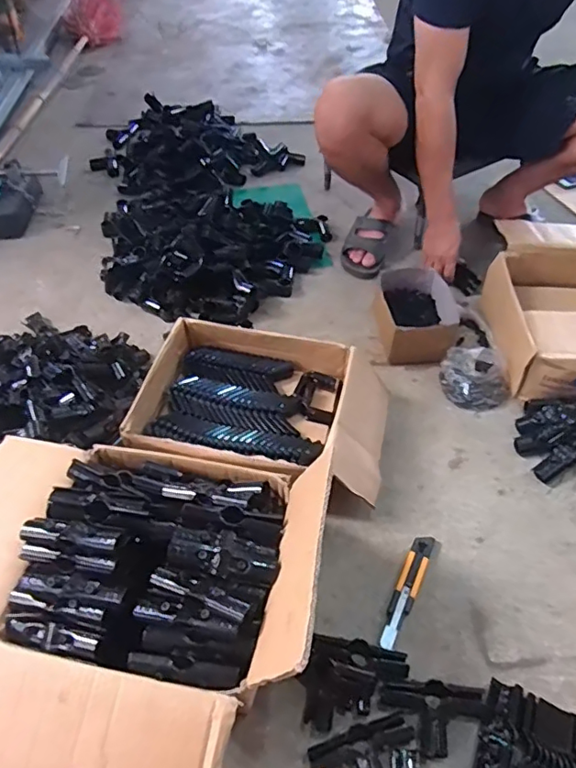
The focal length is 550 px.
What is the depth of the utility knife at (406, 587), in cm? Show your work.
Edge pixels: (426, 537), (384, 649)
True span across the line of sight ≈ 18.0 cm
Span in pixels = √((426 − 384)² + (649 − 537)²) = 120 px
Distance = focal length × true span / span in pixels = 550 × 18.0 / 120 = 82.5 cm
